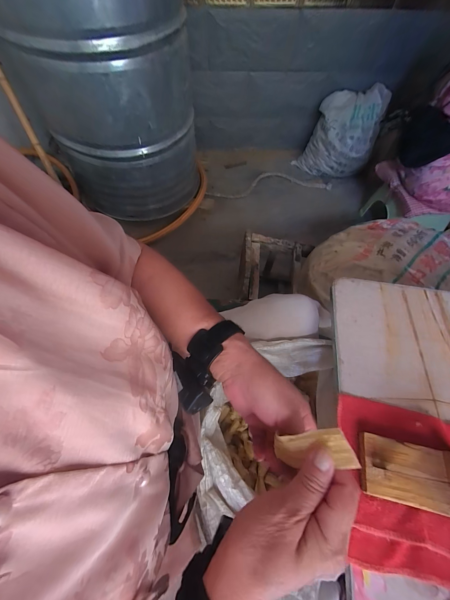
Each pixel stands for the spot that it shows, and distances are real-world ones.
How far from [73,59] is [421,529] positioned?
109.0 cm

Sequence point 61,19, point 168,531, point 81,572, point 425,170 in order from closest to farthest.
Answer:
point 81,572
point 168,531
point 61,19
point 425,170

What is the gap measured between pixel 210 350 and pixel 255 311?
0.202 m

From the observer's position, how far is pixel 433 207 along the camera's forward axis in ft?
2.784

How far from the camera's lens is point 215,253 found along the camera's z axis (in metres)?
1.077

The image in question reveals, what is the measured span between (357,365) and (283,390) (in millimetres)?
172

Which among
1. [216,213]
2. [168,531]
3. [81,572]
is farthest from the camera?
[216,213]

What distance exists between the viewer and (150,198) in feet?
3.360

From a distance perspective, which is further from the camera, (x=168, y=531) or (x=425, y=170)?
(x=425, y=170)

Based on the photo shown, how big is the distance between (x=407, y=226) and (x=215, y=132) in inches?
45.53

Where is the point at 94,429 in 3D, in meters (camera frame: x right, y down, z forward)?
(-0.081, 0.080, 0.151)

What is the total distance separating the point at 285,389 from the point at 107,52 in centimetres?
87.4

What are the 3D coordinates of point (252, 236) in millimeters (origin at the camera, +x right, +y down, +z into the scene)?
(90, -206, 792)

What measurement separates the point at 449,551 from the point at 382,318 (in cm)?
26.3

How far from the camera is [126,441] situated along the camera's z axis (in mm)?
174

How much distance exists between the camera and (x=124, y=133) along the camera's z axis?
0.785 metres

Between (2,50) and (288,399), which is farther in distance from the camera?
(2,50)

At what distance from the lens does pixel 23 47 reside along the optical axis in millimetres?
618

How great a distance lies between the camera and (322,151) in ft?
4.082

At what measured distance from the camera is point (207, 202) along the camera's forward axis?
3.896 ft

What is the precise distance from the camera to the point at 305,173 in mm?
1356

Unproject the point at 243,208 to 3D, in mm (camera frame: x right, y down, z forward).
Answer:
(92, -458, 1221)

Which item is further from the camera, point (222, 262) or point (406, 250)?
point (222, 262)
